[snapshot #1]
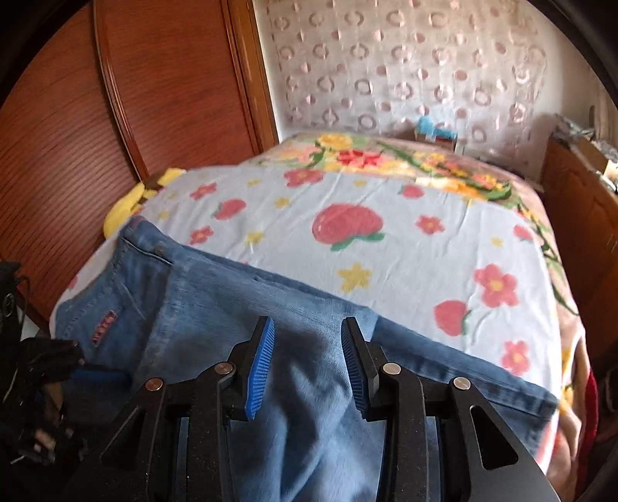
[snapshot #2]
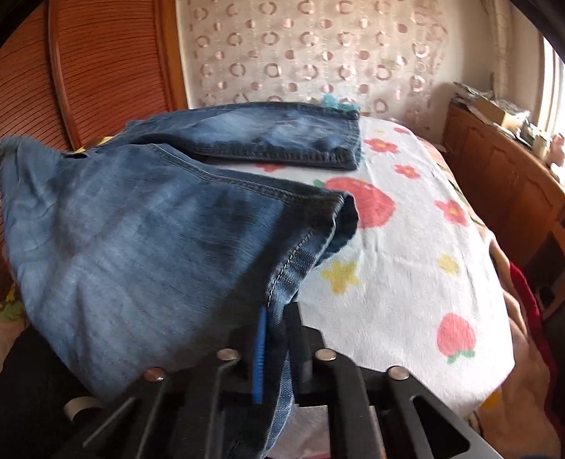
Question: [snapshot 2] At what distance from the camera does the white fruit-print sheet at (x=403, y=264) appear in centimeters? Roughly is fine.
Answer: 18 cm

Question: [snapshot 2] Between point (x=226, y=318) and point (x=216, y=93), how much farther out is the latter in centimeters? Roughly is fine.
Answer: 161 cm

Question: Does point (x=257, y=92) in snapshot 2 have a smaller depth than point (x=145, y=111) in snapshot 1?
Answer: no

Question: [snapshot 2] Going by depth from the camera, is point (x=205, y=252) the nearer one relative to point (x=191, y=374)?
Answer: no

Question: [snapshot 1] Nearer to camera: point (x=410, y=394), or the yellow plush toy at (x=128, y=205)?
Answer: point (x=410, y=394)

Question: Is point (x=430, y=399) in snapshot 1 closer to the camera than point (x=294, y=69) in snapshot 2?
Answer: yes

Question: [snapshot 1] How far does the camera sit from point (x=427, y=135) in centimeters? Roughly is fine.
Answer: 136 cm

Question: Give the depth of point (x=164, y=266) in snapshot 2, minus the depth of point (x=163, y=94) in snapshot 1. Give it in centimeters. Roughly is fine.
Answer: -48 cm

